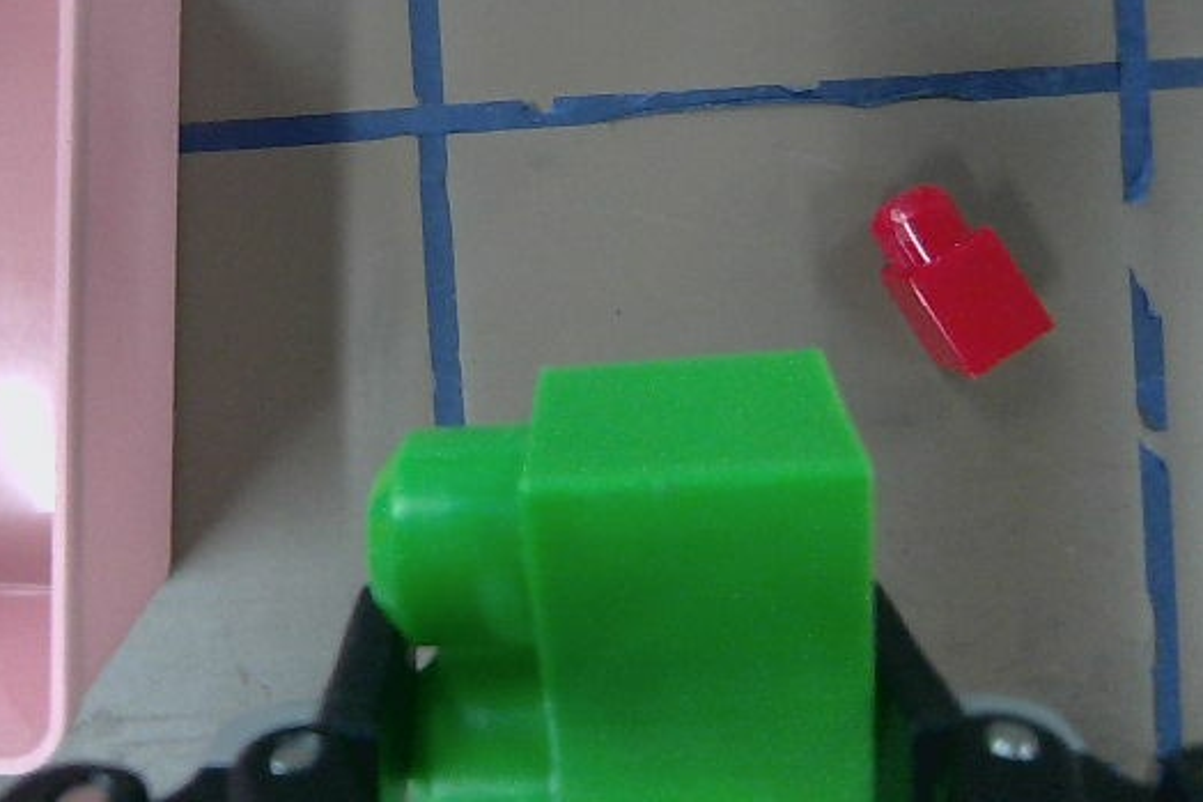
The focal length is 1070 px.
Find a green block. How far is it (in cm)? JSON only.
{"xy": [632, 571], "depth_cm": 12.3}
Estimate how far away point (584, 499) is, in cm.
12.2
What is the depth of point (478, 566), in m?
0.137
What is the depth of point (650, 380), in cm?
14.4
